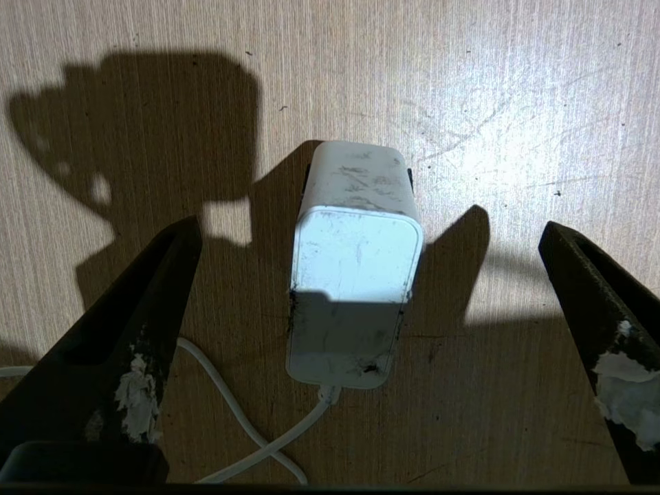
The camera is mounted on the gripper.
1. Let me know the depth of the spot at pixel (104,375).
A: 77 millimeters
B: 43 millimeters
A
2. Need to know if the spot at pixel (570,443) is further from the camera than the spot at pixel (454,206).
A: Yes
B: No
A
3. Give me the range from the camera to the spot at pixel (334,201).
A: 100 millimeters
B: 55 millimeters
A
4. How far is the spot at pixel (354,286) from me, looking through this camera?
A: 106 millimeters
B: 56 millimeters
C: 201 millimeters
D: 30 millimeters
A
